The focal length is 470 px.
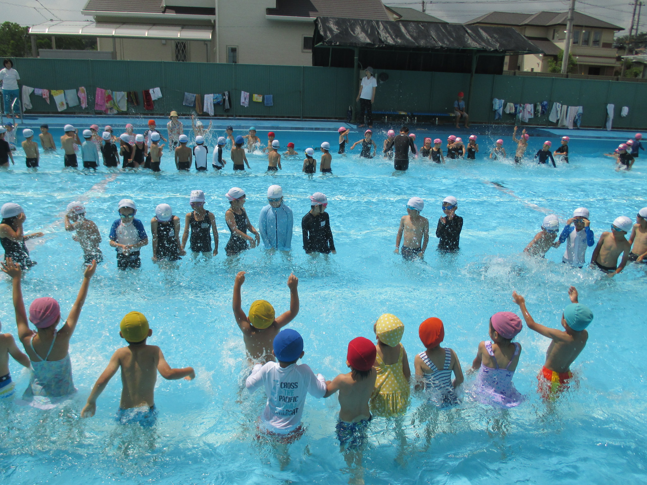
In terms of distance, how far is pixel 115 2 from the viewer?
2600 centimetres

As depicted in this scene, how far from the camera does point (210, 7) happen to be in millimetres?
26281

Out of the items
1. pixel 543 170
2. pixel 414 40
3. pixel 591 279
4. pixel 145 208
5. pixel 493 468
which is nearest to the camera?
pixel 493 468

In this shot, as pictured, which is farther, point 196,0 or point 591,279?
point 196,0

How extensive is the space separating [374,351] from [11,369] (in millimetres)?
4029

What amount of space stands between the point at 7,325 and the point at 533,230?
982 cm

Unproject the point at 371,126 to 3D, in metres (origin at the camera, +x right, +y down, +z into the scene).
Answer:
(2.20, -5.37, 21.69)

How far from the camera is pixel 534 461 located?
4031 mm

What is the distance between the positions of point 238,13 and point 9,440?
25583 millimetres

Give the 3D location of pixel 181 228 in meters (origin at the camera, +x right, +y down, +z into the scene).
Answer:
(-3.21, -0.32, 10.55)

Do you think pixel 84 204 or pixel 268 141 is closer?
pixel 84 204

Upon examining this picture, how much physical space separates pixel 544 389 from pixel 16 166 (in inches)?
577

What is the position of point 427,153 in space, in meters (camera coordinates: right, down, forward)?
(3.58, -3.05, 16.12)

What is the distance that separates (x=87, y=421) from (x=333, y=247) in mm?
4177

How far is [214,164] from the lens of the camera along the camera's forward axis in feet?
44.0

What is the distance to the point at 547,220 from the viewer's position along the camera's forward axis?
7.11m

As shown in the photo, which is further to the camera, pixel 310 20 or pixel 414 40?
pixel 310 20

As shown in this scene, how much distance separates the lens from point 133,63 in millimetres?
21359

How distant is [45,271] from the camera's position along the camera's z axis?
23.8ft

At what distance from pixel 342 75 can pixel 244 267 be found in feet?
58.6

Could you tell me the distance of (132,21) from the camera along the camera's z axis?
2522cm

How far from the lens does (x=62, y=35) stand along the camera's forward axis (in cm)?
2292

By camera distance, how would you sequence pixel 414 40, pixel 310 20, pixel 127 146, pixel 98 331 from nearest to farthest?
pixel 98 331, pixel 127 146, pixel 414 40, pixel 310 20
